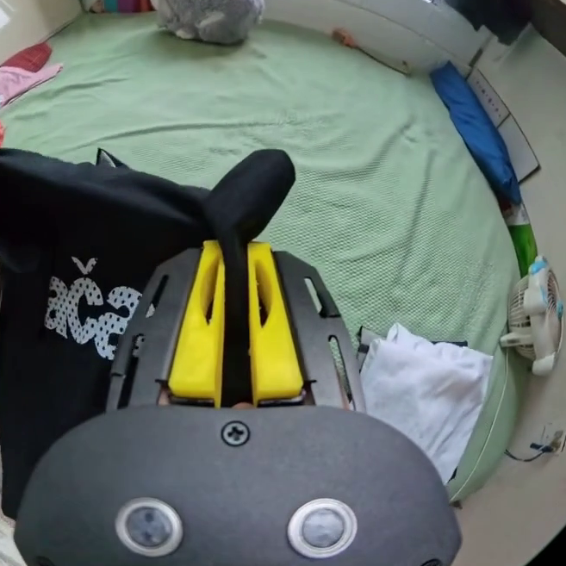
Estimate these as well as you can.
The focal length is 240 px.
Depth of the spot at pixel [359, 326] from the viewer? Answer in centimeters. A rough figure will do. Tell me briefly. Around 39 centimeters.
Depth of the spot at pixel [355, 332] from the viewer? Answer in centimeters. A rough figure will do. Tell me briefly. Around 38 centimeters.
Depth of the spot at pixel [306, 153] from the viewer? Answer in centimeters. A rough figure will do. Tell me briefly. Around 47 centimeters.
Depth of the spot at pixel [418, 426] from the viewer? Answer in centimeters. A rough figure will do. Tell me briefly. Around 28 centimeters.
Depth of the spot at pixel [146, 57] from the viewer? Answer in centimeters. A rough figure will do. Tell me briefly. Around 47 centimeters.
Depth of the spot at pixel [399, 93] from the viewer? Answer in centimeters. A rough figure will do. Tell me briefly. Around 66 centimeters.
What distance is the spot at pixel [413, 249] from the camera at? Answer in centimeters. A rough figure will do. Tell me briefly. Estimated at 47 centimeters.
